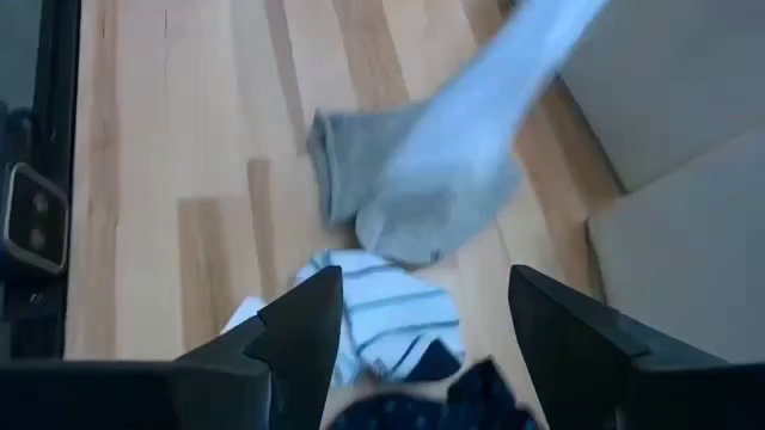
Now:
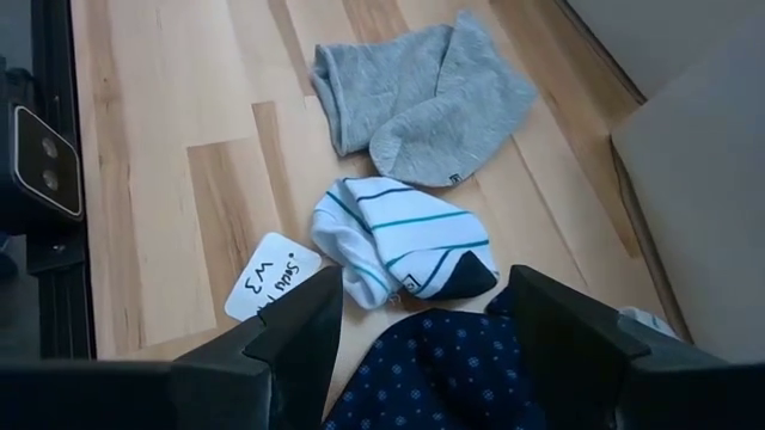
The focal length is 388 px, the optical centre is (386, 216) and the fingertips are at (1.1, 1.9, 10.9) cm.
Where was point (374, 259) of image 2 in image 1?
[348, 340]
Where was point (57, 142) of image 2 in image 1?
[49, 196]
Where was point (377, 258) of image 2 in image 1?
[351, 340]
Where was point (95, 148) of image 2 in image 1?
[85, 193]
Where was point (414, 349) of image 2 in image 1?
[375, 429]
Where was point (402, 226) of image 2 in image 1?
[378, 306]
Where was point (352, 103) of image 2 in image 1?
[344, 174]
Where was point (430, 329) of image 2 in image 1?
[392, 413]
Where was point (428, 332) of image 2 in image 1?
[390, 416]
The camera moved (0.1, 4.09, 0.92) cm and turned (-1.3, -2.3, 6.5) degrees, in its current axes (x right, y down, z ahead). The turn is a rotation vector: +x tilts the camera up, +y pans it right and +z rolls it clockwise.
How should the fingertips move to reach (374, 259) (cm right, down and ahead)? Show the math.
Same point in image 1: (348, 340)
Lens distortion: small
Corrected for the turn = (348, 340) rotated by (1.3, 2.3, -6.5) degrees = (377, 333)
Disparity in y = 333 - 259 = 74 px
Pixels from centre = 333 - 216 = 117 px
Depth = (focal length * move down - pixels from centre * move ahead) / disparity = (388 * 4.09 - 117 * 0.92) / 74 = (1586.92 - 107.64) / 74 = 1479.28 / 74 = 20.0 cm
Right of the camera = (x - centre x) * depth / focal length = (374 - 386) * 20.0 / 388 = -0.6 cm
Down from the camera = (y - centre y) * depth / focal length = (259 - 216) * 20.0 / 388 = 2.2 cm
Offset = (right, down, depth) - fingertips = (-0.6, 2.2, 20.0) - (1.1, 1.9, 10.9) = (-1.7, 0.3, 9.1) cm
Would closing now pinch that exact spot? no
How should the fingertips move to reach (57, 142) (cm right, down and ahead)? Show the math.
Same point in image 1: (49, 196)
Lens distortion: small
Corrected for the turn = (49, 196) rotated by (1.3, 2.3, -6.5) degrees = (75, 224)
Disparity in y = 224 - 142 = 82 px
Pixels from centre = 224 - 216 = 8 px
Depth = (focal length * move down - pixels from centre * move ahead) / disparity = (388 * 4.09 - 8 * 0.92) / 82 = (1586.92 - 7.36) / 82 = 1579.56 / 82 = 19.3 cm
Right of the camera ≈ -16.6 cm
Down from the camera ≈ -3.8 cm
Offset = (right, down, depth) - fingertips = (-16.6, -3.8, 19.3) - (1.1, 1.9, 10.9) = (-17.7, -5.7, 8.4) cm
Would closing now pinch that exact spot? no
